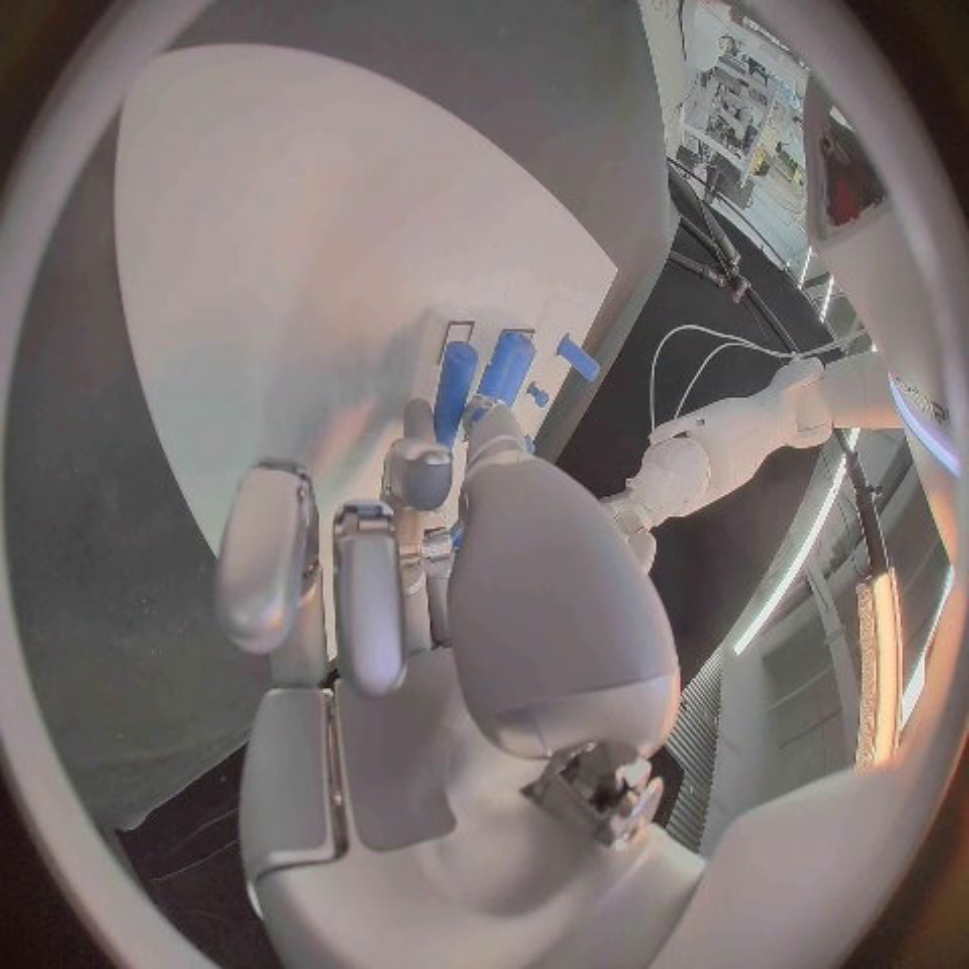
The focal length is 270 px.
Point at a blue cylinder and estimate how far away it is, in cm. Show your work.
Location: (503, 378)
Opposite edges: (491, 360), (525, 374)
Size in the image = √((525 − 491)² + (374 − 360)²) = 37 px
Real size ≈ 2.1 cm
Distance = focal length × real size / size in the image = 270 × 2.1 / 37 = 15.3 cm
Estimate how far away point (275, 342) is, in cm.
7.0
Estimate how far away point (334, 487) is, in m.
0.133
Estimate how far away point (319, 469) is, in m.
0.118
